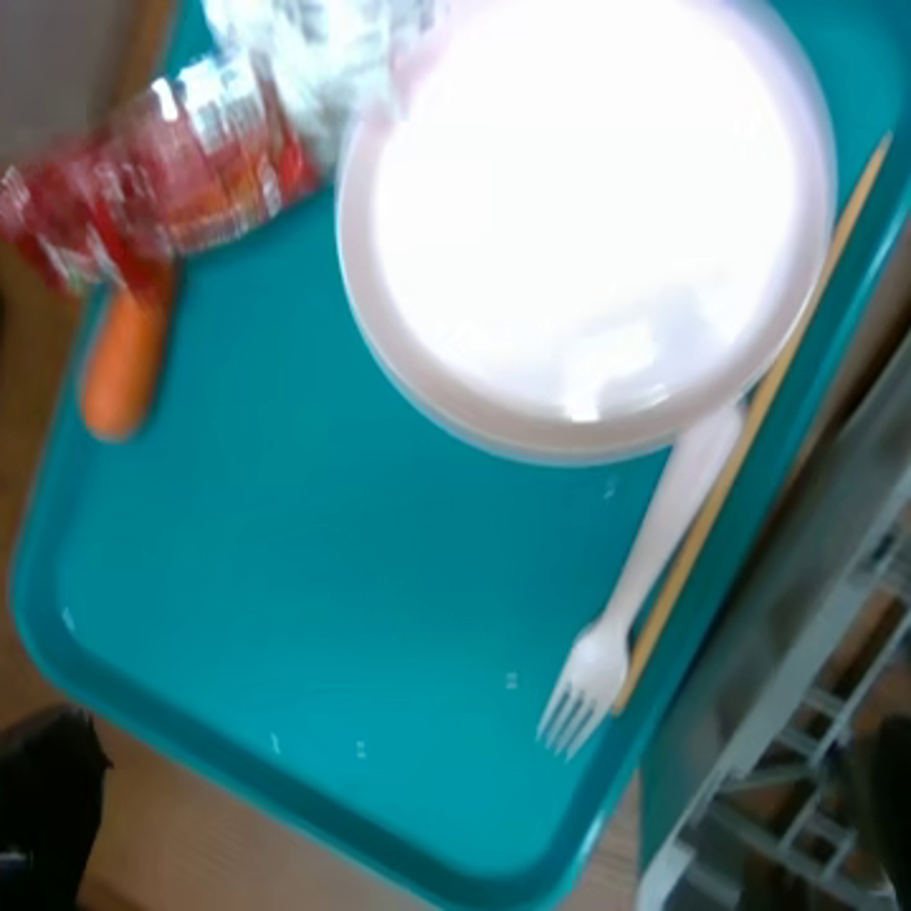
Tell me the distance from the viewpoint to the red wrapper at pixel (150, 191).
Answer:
0.324 m.
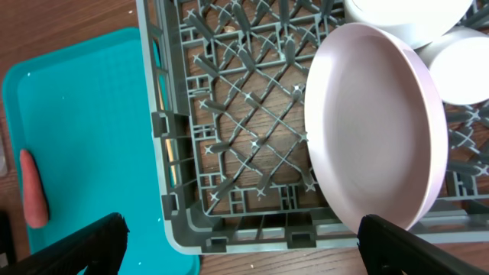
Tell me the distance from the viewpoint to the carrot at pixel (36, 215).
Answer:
0.409 m.
